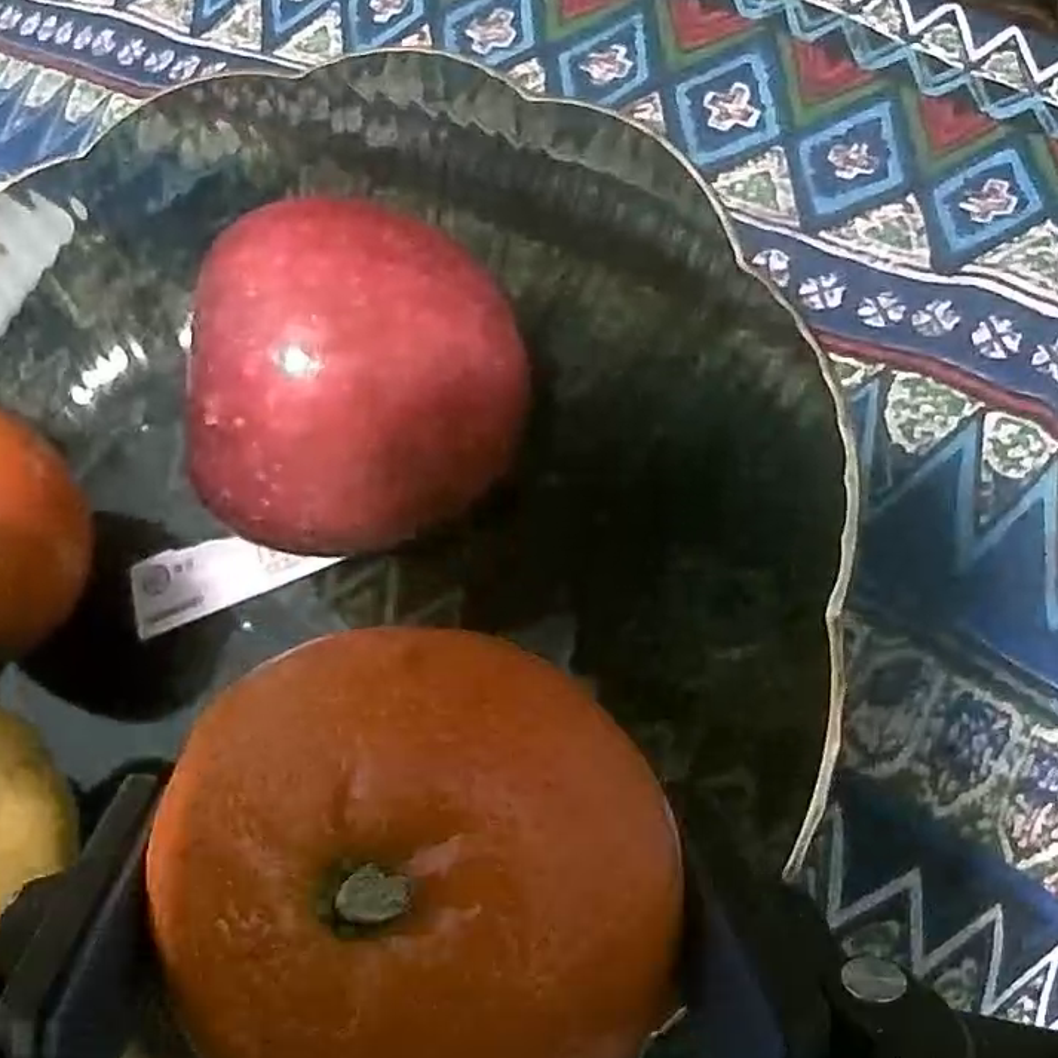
In pixel coordinates where y counts downward from the top row, which of the red apple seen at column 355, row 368 or the large orange seen at column 413, row 864 has the smaller y value?
The red apple

For someone standing in front of the camera and facing it, is the red apple to their right or left?
Right

Does moving the red apple to the image centre require decreasing its x-coordinate?
No

